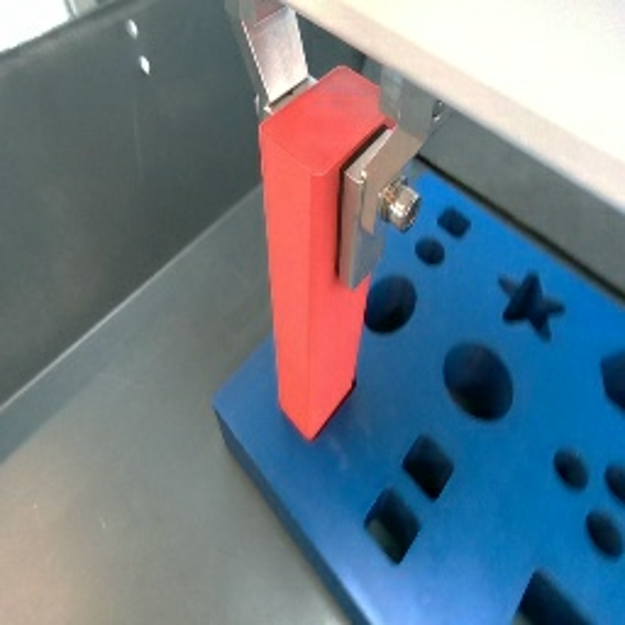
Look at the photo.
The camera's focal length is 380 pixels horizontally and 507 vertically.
camera distance: the surface at (223, 484) less than the surface at (279, 343)? Answer: No.
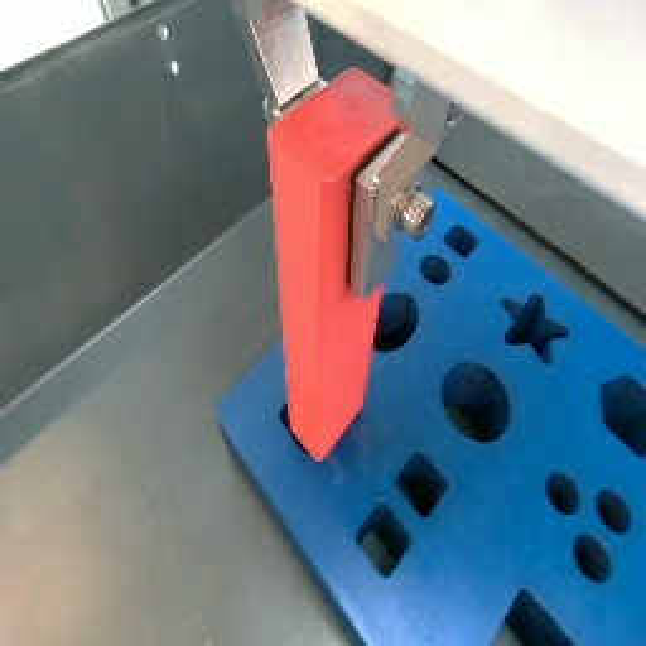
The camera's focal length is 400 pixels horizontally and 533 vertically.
camera distance: the surface at (336, 225) less than the surface at (142, 399)? Answer: Yes.
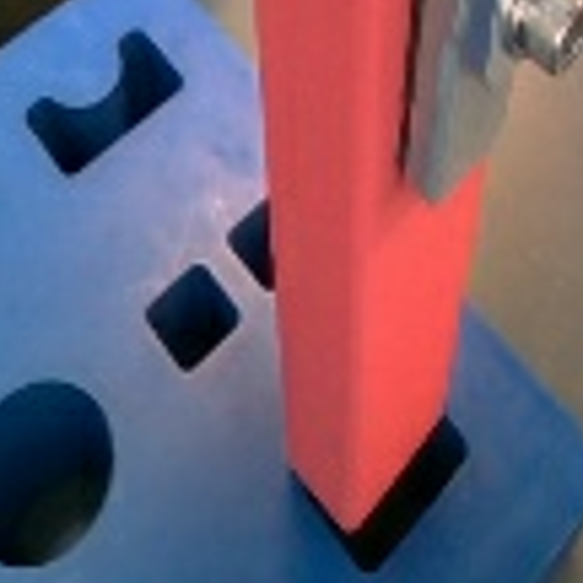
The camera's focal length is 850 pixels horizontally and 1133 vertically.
camera distance: the surface at (391, 520) less than the surface at (353, 353)? Answer: No.
